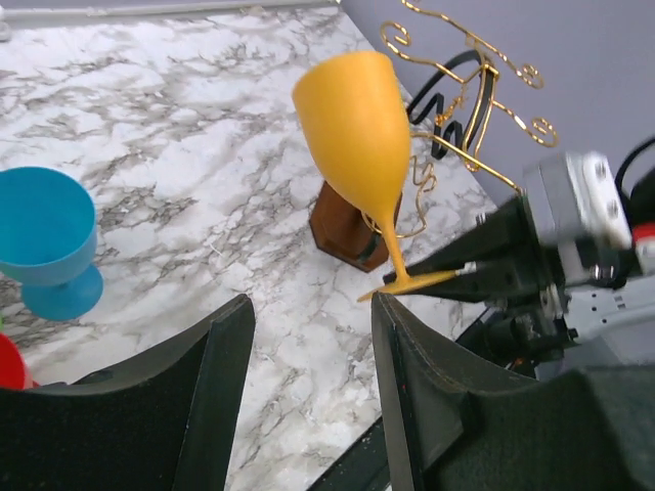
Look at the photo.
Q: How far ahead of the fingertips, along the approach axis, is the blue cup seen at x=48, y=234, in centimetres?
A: Close to 16.8 cm.
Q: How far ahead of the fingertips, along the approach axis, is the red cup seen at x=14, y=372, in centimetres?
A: Close to 2.9 cm.
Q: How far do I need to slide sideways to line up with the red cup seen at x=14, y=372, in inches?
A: 8.2 in left or so.
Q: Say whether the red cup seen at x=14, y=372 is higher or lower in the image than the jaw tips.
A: In the image, the red cup seen at x=14, y=372 appears lower than the jaw tips.
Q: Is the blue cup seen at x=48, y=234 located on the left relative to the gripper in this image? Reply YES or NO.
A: YES
